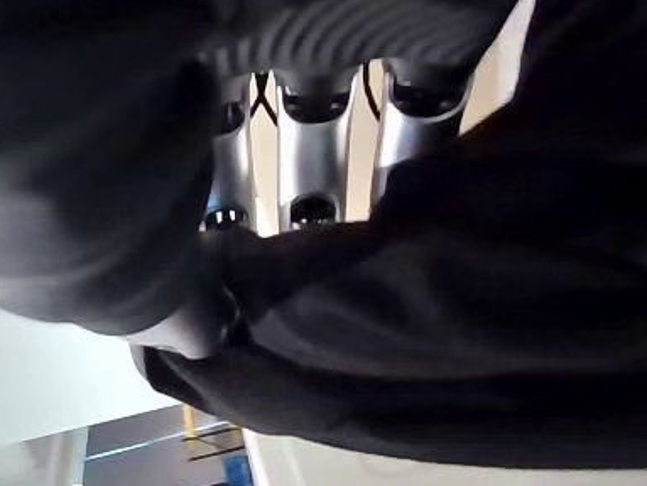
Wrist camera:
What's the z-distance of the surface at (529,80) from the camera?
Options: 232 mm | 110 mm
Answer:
110 mm
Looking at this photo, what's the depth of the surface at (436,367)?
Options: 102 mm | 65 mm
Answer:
102 mm
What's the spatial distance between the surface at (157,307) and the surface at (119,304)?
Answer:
8 mm
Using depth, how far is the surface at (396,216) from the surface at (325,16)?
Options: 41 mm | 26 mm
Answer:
41 mm
